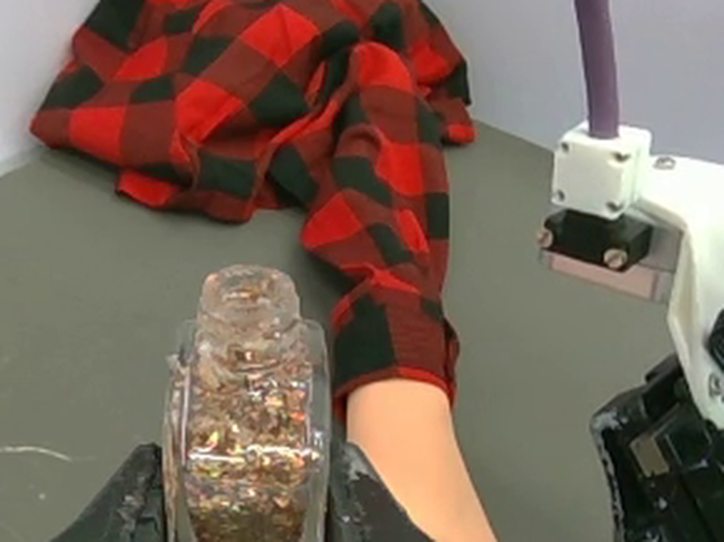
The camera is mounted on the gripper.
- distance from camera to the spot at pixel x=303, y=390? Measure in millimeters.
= 119
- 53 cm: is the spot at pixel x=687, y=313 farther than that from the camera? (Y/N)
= N
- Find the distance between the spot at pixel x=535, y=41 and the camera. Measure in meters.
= 0.722
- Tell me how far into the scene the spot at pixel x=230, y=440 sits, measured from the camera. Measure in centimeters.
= 11.4
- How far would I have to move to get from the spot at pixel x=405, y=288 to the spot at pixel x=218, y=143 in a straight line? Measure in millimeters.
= 182
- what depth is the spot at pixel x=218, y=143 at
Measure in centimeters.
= 59.2
